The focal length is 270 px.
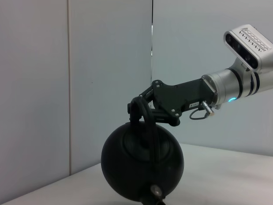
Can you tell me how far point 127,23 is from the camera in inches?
30.55

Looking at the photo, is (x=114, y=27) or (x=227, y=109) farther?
(x=227, y=109)

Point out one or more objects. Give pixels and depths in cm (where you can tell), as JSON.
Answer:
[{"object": "grey panelled wall", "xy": [105, 62], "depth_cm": 69.6}, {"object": "handle", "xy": [142, 112]}]

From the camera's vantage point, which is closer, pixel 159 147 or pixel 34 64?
pixel 159 147

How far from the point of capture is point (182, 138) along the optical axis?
2.988 feet

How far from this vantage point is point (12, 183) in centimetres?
48.3

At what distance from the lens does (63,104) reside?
57.7 cm

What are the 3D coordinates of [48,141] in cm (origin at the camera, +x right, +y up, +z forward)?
(-17.9, -8.0, 55.0)

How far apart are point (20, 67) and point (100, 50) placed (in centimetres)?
23.8

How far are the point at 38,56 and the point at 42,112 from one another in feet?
0.358

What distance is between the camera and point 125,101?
0.792m

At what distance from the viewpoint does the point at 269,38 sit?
0.755 meters

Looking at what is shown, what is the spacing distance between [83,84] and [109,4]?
23.1 cm

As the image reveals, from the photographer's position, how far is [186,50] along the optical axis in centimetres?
86.9

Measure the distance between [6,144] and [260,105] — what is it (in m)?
0.666

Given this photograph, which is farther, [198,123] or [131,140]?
[198,123]

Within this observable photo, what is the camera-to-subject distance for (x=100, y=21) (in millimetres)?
669

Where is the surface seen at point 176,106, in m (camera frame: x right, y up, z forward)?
(0.061, -0.006, 0.403)
